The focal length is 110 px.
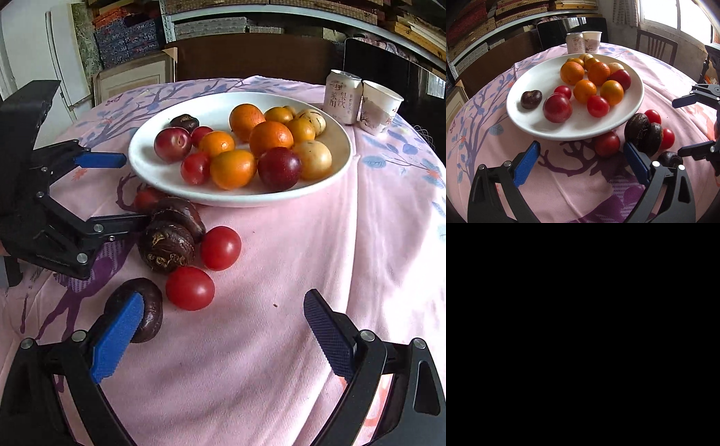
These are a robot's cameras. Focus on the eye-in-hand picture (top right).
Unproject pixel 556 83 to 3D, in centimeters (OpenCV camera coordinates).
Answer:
(-5.4, -6.3, 21.9)

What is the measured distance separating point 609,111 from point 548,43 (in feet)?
3.336

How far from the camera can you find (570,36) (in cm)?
28.0

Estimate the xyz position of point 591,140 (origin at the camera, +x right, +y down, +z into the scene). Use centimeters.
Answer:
(1.2, 3.6, 13.3)

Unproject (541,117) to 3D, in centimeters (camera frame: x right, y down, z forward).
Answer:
(-6.2, 0.7, 15.8)

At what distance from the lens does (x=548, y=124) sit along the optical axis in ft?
0.481

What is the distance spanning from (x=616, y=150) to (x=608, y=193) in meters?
0.052

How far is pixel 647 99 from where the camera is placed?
0.179 m

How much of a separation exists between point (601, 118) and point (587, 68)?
0.131 m

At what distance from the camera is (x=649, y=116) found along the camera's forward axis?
0.414ft

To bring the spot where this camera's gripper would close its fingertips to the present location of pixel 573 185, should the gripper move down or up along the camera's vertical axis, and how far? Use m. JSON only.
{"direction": "down", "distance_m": 0.047}

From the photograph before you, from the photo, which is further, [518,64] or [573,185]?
[518,64]

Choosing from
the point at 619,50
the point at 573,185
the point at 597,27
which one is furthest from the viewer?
the point at 597,27

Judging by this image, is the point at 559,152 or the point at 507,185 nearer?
the point at 507,185

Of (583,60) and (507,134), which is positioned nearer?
(507,134)

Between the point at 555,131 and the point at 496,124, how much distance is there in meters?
0.138

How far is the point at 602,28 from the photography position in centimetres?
107.1

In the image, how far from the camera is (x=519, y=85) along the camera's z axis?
0.646 ft

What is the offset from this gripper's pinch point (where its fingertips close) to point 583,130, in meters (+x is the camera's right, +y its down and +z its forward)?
(0.004, -0.012, 0.004)

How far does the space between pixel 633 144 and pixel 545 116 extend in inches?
4.32

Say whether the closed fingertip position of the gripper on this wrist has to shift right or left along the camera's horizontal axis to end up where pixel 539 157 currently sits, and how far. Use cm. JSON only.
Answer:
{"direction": "left", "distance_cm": 5.6}

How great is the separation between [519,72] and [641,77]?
384 mm

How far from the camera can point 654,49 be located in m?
0.579

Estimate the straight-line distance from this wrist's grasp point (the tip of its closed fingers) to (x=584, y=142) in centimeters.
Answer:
0.6

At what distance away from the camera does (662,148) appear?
0.107m

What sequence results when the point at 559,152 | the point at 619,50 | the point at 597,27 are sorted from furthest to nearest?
the point at 597,27 > the point at 619,50 > the point at 559,152

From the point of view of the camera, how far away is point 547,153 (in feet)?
0.413
